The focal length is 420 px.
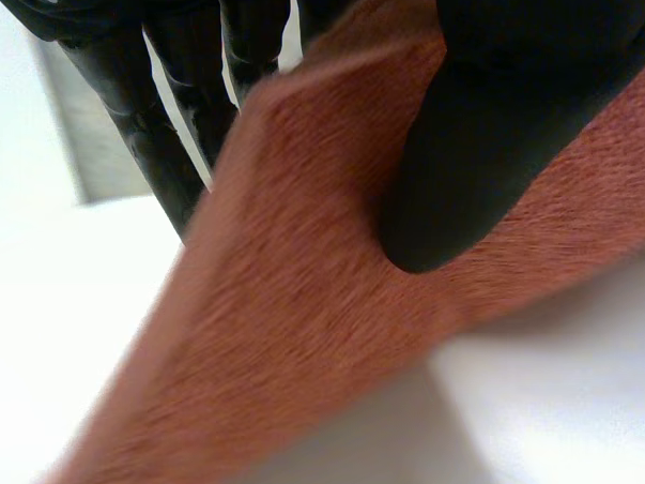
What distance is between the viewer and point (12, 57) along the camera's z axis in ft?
1.777

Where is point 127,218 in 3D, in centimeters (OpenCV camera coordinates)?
(-22.1, -2.6, 47.3)

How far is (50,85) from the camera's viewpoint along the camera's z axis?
0.608 meters

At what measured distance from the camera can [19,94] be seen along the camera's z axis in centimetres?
54.3

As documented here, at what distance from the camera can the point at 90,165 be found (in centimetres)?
64.4

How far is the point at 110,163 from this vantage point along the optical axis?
643mm

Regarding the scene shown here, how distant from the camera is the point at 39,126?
57.3cm

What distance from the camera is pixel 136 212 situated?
1.641 feet

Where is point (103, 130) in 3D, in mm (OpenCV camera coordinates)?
(-330, -168, 628)

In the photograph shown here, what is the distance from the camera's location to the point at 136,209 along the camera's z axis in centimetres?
51.2

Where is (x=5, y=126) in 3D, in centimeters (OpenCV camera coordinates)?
(-38.9, -14.1, 51.2)

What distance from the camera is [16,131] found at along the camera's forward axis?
530mm
